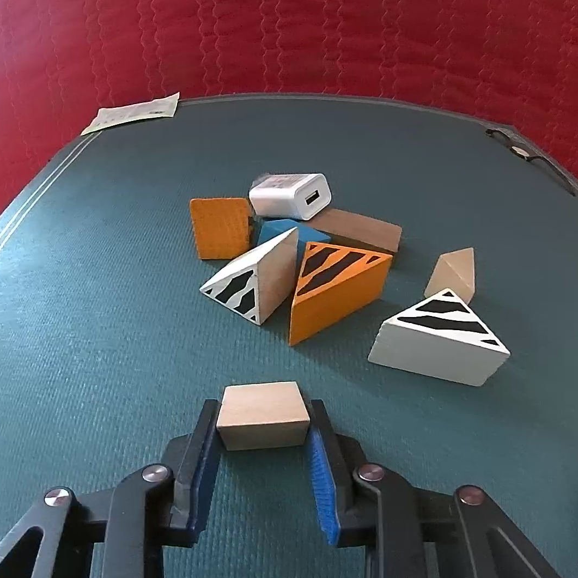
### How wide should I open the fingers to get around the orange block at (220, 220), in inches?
About 1.2in, judging by the image.

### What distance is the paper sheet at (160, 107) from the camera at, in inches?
Close to 16.1in.

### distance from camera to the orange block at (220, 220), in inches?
It's about 6.6in away.

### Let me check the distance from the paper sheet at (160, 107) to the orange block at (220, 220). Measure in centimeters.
roughly 38.3cm

